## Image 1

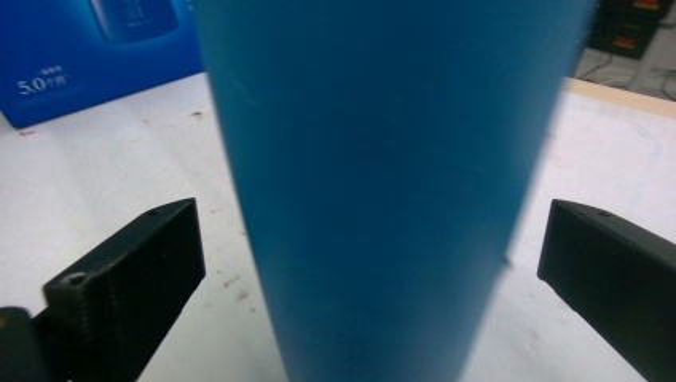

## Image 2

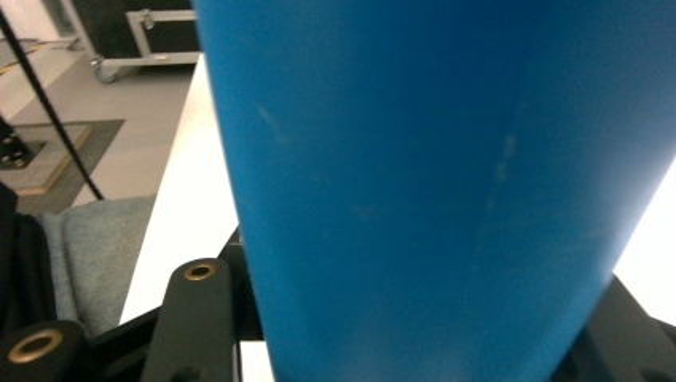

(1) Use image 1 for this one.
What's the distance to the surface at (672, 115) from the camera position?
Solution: Maybe 11.6 inches.
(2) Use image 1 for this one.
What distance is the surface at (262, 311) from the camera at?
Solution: Depth: 5.8 inches.
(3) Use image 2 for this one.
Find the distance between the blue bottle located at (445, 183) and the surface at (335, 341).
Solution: Straight line: 1.4 inches.
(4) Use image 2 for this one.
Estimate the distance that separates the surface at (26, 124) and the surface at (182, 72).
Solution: 28.1 inches
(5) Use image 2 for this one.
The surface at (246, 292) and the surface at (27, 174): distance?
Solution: roughly 60.1 inches
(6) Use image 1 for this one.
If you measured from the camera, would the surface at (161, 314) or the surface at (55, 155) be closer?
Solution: That's the surface at (161, 314).
